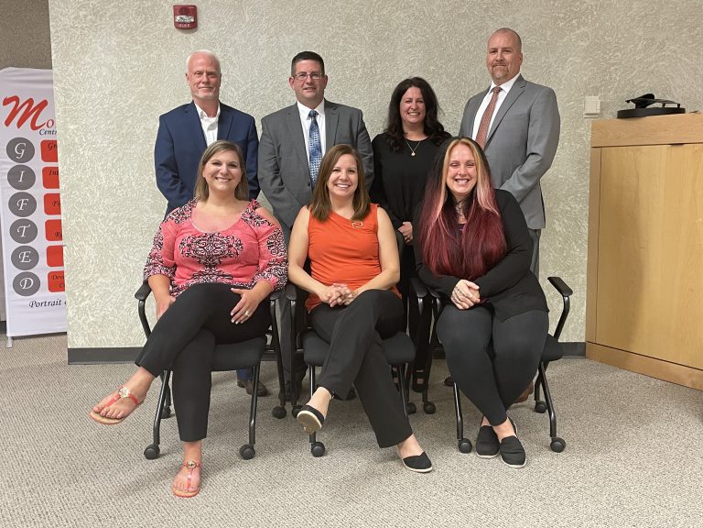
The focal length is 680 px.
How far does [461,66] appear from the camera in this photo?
164 inches

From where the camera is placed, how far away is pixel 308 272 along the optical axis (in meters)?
3.27

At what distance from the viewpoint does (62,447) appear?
2.95 meters

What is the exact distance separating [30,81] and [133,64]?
3.96 ft

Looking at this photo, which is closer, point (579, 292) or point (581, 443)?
point (581, 443)

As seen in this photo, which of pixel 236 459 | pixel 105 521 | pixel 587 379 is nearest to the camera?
pixel 105 521

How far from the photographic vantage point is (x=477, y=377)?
276 centimetres

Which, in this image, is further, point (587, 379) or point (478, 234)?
point (587, 379)

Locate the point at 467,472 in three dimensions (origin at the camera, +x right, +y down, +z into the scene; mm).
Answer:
(455, 819, 2682)

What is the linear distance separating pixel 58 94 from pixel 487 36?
2.60 meters

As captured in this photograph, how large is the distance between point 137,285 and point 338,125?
5.46ft

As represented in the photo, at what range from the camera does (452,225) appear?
10.0 ft

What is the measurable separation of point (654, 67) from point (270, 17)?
92.6 inches

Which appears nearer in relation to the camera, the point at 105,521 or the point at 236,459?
the point at 105,521

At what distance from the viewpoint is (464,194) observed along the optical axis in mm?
3041

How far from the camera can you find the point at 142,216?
420cm

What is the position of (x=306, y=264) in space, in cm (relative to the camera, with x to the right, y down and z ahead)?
(-22, 0, 325)

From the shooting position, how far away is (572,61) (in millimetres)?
4152

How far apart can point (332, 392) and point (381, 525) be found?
539 mm

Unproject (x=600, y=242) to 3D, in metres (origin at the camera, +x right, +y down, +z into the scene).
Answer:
(1.53, -0.13, 4.20)

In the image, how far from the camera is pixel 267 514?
7.74ft

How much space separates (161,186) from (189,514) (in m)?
1.81

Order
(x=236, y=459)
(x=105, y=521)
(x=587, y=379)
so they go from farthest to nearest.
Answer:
(x=587, y=379), (x=236, y=459), (x=105, y=521)
